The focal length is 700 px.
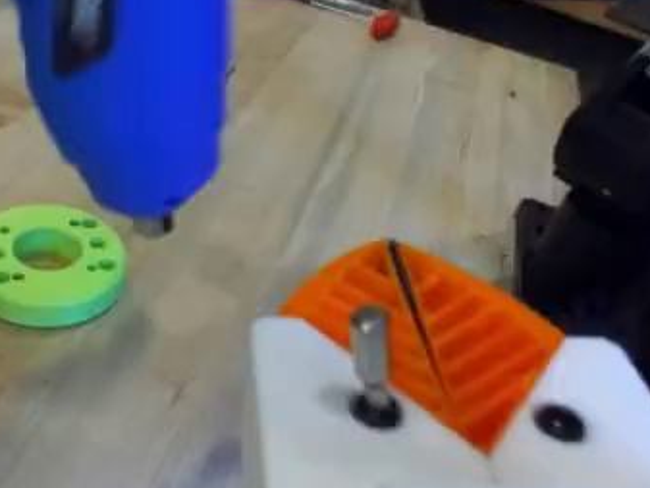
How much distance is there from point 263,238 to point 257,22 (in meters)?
0.402

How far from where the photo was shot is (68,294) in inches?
13.83

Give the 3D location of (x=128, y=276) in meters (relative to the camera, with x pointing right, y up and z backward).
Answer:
(-0.116, -0.019, -0.402)

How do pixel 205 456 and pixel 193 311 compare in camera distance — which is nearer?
pixel 205 456

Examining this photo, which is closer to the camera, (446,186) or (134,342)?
(134,342)

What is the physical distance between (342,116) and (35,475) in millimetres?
444

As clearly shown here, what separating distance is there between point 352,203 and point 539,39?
119.7 cm

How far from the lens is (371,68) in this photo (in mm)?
763

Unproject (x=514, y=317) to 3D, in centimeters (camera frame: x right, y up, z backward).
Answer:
(3.5, -1.4, -14.0)

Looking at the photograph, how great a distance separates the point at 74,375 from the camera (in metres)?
0.336

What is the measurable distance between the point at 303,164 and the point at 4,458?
33.8 centimetres

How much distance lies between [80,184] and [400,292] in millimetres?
368

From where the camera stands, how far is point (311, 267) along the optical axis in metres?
0.462

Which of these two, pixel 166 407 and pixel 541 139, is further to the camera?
pixel 541 139

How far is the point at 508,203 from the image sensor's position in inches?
23.75

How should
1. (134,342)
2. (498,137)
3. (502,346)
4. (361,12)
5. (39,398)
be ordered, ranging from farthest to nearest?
(361,12) > (498,137) > (134,342) > (39,398) > (502,346)

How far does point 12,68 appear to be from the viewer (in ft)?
1.832

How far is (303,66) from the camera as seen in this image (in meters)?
0.722

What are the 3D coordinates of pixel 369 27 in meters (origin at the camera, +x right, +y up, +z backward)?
(0.051, 0.259, -0.858)

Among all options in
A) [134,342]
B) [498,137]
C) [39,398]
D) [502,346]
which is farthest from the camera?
[498,137]

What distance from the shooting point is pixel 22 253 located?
1.247 feet

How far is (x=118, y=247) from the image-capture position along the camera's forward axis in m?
0.390

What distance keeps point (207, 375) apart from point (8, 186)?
0.637 ft
